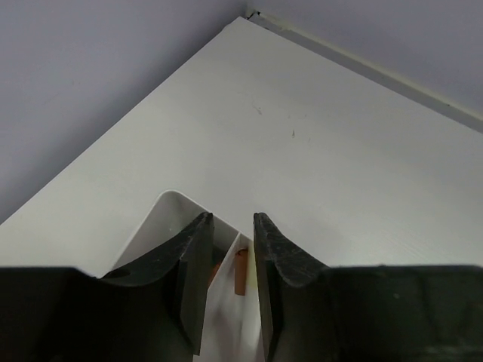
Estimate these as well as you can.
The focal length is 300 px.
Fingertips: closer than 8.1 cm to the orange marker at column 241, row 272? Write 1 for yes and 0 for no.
1
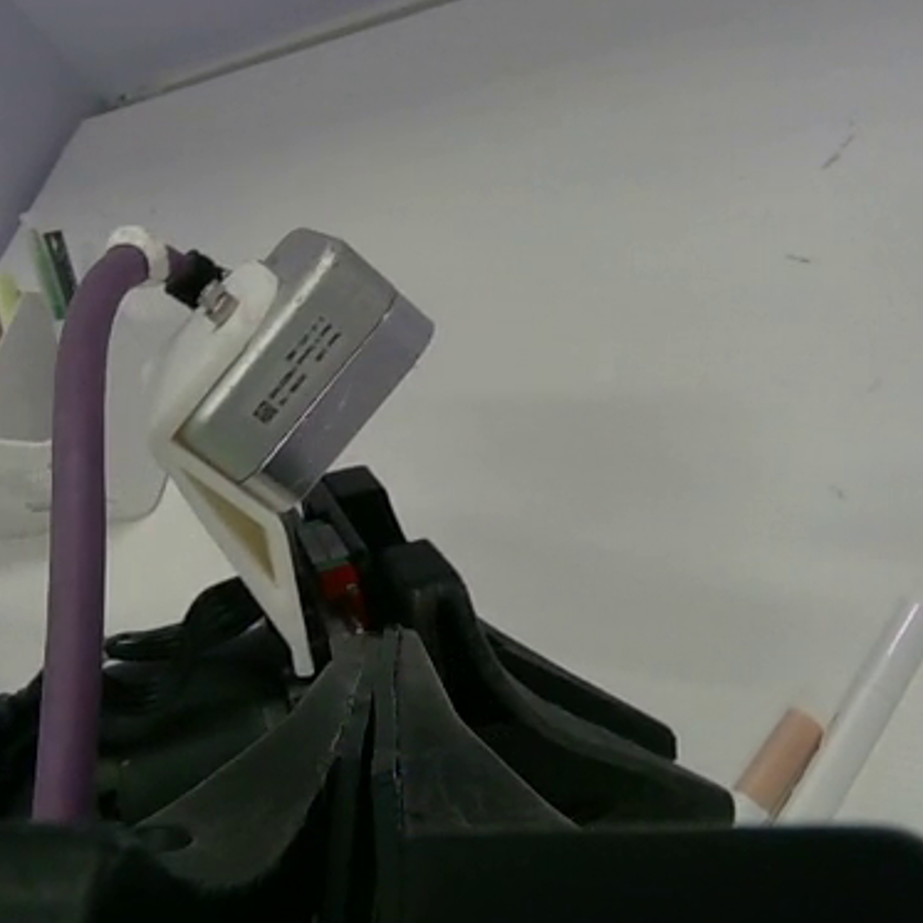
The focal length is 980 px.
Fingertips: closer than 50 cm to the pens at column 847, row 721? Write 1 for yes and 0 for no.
1
